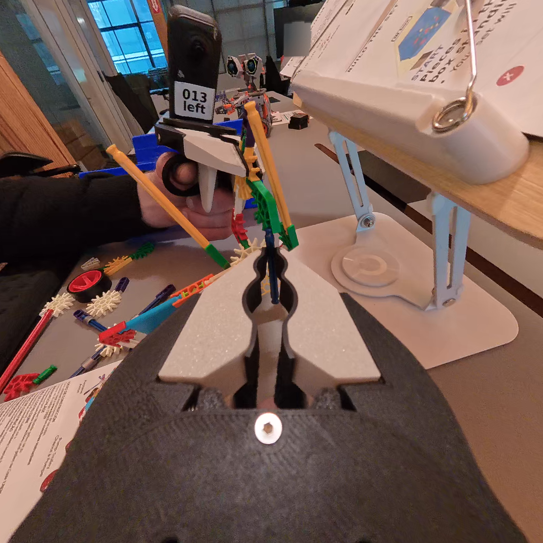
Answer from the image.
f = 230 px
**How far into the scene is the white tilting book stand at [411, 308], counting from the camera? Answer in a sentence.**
The white tilting book stand at [411, 308] has a depth from the camera of 8.7 inches.

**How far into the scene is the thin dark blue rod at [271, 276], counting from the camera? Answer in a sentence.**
The thin dark blue rod at [271, 276] has a depth from the camera of 5.5 inches.

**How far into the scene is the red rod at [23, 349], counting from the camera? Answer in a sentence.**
The red rod at [23, 349] has a depth from the camera of 9.3 inches.

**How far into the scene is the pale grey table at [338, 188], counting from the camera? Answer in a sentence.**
The pale grey table at [338, 188] has a depth from the camera of 16.7 inches.

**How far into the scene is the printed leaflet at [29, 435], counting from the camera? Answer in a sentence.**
The printed leaflet at [29, 435] has a depth from the camera of 6.6 inches.

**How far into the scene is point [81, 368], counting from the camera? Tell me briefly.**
Point [81, 368] has a depth from the camera of 8.4 inches.

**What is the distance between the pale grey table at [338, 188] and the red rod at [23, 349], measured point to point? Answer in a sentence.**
Going straight from the pale grey table at [338, 188] to the red rod at [23, 349] covers 19.2 inches.

